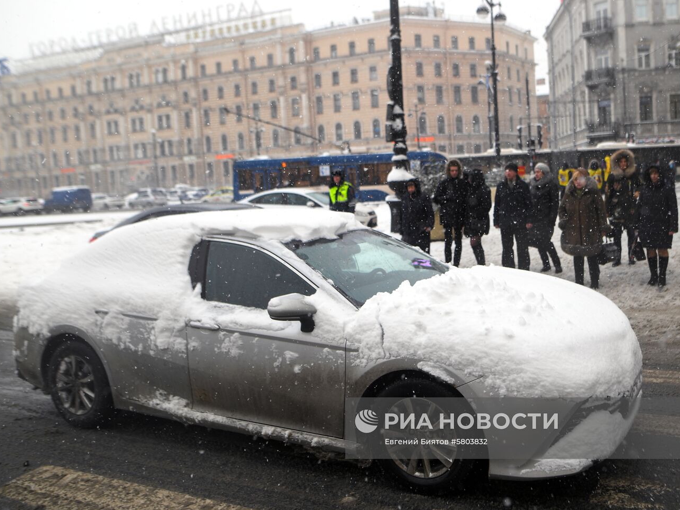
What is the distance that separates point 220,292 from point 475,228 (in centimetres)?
608

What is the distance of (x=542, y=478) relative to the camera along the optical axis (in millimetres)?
3175

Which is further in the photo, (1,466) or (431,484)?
(1,466)

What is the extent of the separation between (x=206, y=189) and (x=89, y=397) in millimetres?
66205

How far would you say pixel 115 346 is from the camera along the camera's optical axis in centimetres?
440

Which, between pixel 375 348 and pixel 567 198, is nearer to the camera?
pixel 375 348

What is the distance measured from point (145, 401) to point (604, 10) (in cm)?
6207

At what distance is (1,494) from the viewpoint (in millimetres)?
3725

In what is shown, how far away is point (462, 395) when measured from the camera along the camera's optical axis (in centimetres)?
324

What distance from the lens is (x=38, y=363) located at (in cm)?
480

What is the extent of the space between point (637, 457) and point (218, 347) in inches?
98.9

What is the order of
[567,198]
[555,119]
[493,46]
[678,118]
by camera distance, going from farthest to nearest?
[555,119] > [678,118] > [493,46] > [567,198]

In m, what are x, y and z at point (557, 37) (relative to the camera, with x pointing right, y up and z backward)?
(23.55, 23.51, -71.03)

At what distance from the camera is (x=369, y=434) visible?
138 inches

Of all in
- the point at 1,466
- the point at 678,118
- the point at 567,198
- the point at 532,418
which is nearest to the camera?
the point at 532,418

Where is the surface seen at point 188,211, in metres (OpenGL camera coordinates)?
(-2.14, 0.62, -9.34)

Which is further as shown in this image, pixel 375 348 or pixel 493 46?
pixel 493 46

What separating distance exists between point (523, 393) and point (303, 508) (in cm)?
126

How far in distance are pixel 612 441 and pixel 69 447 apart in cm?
336

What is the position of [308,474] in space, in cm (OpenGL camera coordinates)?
(-18, -126, -379)

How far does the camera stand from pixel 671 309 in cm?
753

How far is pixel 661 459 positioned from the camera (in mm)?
3683

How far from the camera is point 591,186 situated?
8374 millimetres
